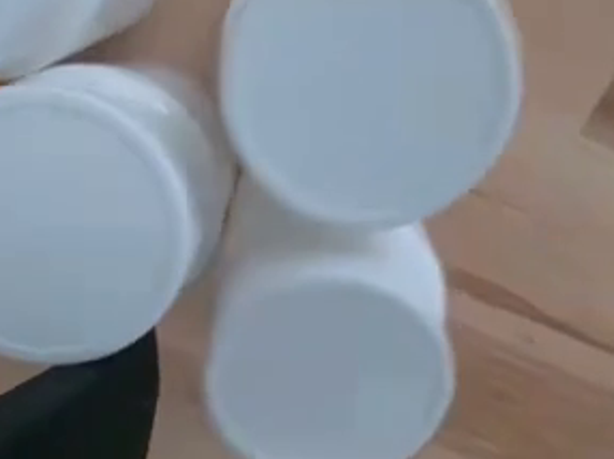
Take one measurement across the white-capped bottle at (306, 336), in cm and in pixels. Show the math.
Physical size ≈ 3.4 cm
Opposite edges: (215, 317), (455, 367)
Size in the image = √((455 − 215)² + (367 − 317)²) = 245 px
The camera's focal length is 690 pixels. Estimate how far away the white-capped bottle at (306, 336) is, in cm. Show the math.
Distance = focal length × physical size / size in the image = 690 × 3.4 / 245 = 9.6 cm
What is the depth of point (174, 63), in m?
0.15
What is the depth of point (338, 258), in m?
0.09
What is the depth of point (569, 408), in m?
0.19
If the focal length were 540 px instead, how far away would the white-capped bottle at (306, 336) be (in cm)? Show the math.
Distance = focal length × physical size / size in the image = 540 × 3.4 / 245 = 7.5 cm
